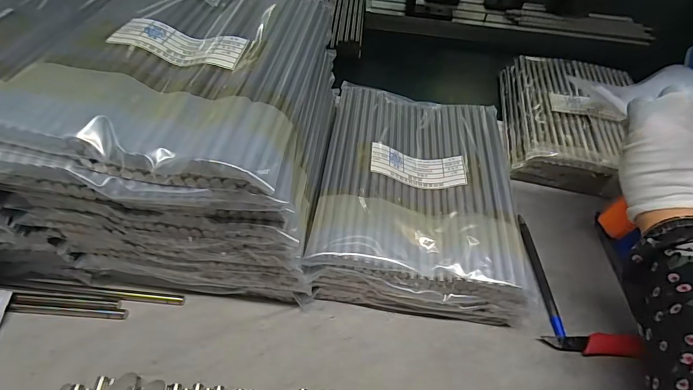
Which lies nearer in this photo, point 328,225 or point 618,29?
point 328,225

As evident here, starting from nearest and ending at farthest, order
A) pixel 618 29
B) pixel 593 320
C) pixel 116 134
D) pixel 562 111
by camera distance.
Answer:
1. pixel 116 134
2. pixel 593 320
3. pixel 562 111
4. pixel 618 29

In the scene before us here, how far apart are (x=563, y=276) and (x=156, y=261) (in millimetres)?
380

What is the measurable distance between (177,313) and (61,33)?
9.39 inches

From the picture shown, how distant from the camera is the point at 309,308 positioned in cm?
35.4

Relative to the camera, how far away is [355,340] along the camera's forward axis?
0.343 metres

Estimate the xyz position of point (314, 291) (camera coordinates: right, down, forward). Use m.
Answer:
(-0.028, 0.086, 0.354)

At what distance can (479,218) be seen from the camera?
0.354 metres

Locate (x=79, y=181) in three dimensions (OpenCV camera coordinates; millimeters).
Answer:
(-161, -8, 239)

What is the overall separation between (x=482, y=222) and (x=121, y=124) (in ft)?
0.939

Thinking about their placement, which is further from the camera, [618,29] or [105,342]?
[618,29]

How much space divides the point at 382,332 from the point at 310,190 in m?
0.142

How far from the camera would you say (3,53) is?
27.4cm

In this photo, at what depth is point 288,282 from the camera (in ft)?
1.064

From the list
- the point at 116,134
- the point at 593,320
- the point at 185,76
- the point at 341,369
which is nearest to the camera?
the point at 116,134

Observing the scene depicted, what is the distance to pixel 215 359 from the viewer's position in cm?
32.1

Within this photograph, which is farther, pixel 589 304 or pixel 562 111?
pixel 562 111

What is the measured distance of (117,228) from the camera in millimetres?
282

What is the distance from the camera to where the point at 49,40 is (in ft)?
0.958

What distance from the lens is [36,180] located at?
0.239 metres

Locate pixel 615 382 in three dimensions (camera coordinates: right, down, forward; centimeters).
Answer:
(22.9, 16.0, 33.8)

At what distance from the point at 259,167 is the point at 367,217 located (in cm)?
13.5

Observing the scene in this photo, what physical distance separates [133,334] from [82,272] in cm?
7.2
